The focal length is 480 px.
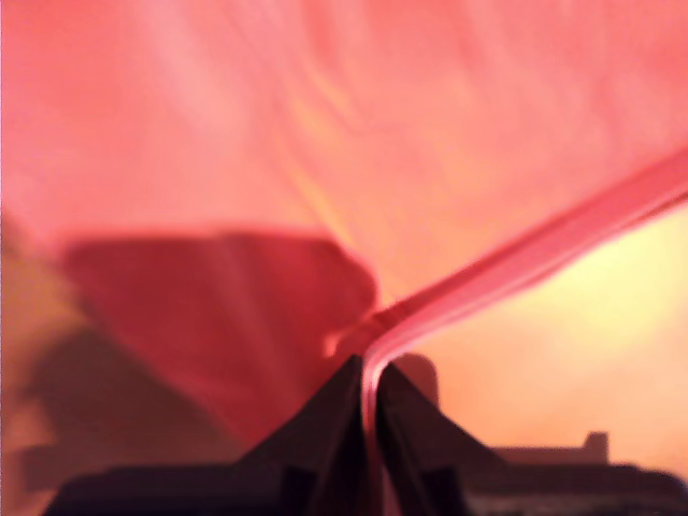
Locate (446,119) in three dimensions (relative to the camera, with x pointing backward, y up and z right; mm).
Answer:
(-133, 40, 25)

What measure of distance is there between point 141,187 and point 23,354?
2.66 inches

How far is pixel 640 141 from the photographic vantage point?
12.8 centimetres

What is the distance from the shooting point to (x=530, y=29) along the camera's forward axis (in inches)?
5.04

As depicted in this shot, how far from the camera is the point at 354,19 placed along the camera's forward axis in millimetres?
133

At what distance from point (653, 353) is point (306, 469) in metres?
0.107

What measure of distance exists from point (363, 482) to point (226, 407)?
56mm

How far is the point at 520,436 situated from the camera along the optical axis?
0.459 ft

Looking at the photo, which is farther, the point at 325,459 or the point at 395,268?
the point at 395,268

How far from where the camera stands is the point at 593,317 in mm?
134

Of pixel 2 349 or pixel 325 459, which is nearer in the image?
pixel 325 459

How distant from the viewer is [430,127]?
13.4cm

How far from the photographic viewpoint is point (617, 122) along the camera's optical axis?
128 mm

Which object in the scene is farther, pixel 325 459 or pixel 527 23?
pixel 527 23

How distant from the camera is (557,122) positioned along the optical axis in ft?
0.426

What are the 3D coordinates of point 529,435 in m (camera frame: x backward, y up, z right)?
(-0.139, -0.048, 0.049)

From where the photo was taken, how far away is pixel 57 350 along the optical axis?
0.154 m

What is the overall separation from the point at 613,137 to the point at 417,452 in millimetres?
98

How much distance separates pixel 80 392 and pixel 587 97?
0.563 ft

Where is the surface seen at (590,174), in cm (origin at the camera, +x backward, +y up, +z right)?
(-13.0, 2.5, 6.2)

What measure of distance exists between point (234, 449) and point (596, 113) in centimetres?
14.0
